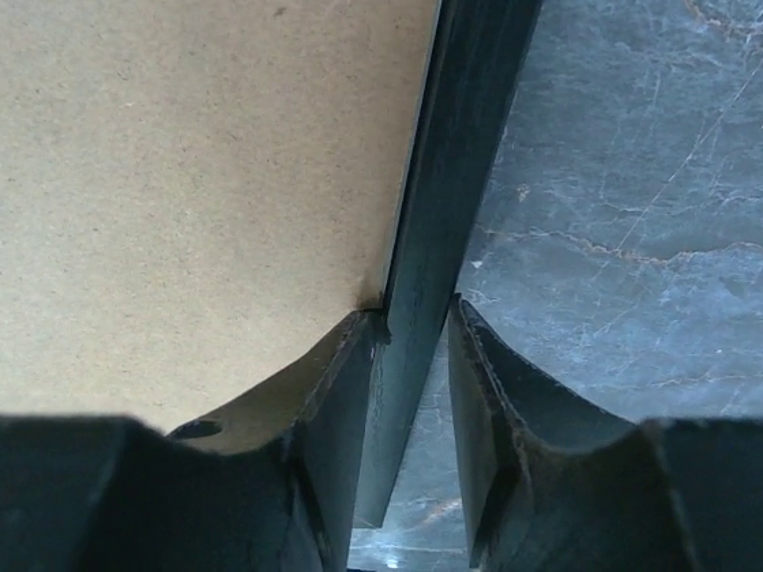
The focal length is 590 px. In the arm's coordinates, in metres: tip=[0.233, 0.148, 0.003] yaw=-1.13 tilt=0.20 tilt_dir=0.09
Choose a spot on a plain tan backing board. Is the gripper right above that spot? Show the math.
Plain tan backing board: at (130, 82)
Going straight down, the gripper lands at: (402, 303)
Gap right in the picture ≈ -0.050 m
Gap up in the picture ≈ 0.062 m
Picture right, in the arm's axes = (cos(yaw), sin(yaw)) = (cos(-1.13), sin(-1.13)) = (0.427, -0.904)
Picture up, in the arm's axes = (-sin(yaw), cos(yaw)) = (0.904, 0.427)
Move = gap right · picture right + gap up · picture up = -0.050 · (0.427, -0.904) + 0.062 · (0.904, 0.427) = (0.035, 0.072) m
New position = tip + move = (0.233, 0.148) + (0.035, 0.072) = (0.268, 0.220) m
Distance to move = √(0.035² + 0.072²) = 0.080 m
Lined up (within 0.02 m)? 0.080 ≥ 0.02, so no
